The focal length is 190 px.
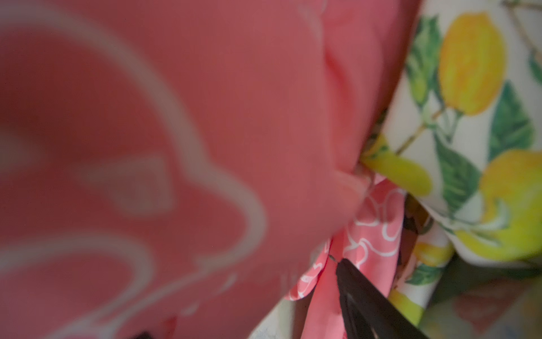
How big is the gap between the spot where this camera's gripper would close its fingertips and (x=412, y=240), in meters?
0.081

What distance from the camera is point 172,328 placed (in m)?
0.065

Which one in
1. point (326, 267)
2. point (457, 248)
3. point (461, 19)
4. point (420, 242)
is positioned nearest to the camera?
point (461, 19)

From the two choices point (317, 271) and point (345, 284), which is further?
point (317, 271)

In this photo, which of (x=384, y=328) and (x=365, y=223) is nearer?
(x=384, y=328)

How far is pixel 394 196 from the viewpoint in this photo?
0.096 metres

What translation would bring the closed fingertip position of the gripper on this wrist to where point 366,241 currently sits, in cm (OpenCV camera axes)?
(5.7, -1.1, 1.1)

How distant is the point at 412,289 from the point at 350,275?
0.045m

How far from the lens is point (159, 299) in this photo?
65mm

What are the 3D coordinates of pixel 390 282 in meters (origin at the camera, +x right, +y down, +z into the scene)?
(0.071, 0.063, 0.107)

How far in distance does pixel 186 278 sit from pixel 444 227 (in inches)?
3.49

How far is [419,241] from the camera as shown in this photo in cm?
9.5

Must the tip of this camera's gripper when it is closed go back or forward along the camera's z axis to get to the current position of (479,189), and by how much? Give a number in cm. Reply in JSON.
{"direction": "back", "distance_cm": 4.2}

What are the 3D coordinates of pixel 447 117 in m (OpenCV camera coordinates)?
(0.049, -0.012, 0.051)

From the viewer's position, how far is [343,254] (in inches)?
4.38

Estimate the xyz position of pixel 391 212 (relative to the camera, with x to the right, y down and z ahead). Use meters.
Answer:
(0.065, 0.023, 0.097)

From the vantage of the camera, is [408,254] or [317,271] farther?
[317,271]

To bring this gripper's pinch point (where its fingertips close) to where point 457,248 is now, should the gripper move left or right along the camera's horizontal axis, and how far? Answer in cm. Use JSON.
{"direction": "right", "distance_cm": 7.2}

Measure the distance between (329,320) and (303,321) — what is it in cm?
6.4

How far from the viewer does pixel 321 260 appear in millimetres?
123

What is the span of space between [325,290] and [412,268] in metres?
0.054

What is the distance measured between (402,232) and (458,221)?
50 mm

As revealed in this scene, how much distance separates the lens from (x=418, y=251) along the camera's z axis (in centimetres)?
9.5

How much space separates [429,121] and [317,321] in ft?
0.475

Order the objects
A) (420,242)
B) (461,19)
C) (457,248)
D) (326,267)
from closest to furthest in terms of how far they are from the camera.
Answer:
(461,19)
(457,248)
(420,242)
(326,267)

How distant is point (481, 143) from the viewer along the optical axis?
2.01 inches

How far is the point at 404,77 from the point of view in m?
0.050
